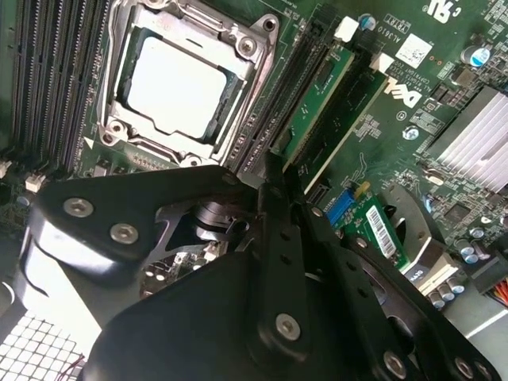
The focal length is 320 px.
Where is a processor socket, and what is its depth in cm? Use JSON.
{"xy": [191, 67], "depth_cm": 15.2}
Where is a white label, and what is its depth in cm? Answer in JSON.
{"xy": [383, 238], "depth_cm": 14.5}
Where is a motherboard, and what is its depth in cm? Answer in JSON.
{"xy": [360, 82], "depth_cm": 14.4}
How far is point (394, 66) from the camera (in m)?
0.153
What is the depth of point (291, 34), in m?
0.148
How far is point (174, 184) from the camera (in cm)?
10.1
